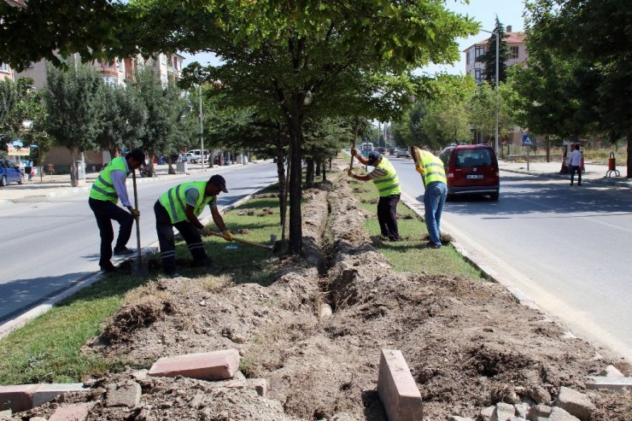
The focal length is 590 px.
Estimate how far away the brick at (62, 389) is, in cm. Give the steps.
Opposite edges: (32, 405), (88, 388)
Physical span ≈ 41.8 cm
Span in pixels = √((88 − 32)² + (405 − 388)²) = 59 px
Distance from the camera = focal length × physical span / span in pixels = 590 × 41.8 / 59 = 418.0 cm
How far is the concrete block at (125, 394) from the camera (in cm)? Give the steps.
Opposite edges: (106, 394), (141, 394)
Physical span ≈ 22.9 cm
Span in pixels = 141 − 106 = 35 px
Distance from the camera = focal length × physical span / span in pixels = 590 × 22.9 / 35 = 386.0 cm
